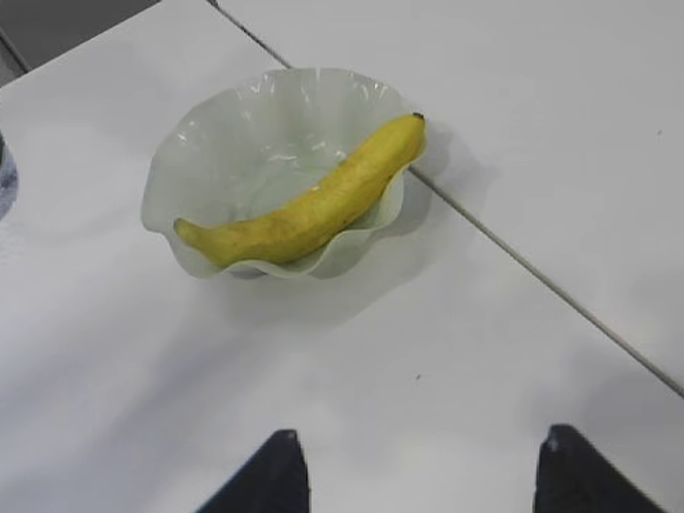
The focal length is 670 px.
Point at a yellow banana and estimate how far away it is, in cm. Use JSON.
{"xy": [287, 233], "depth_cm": 50.9}
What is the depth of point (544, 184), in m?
0.54
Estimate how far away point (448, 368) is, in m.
0.46
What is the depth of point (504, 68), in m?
0.63
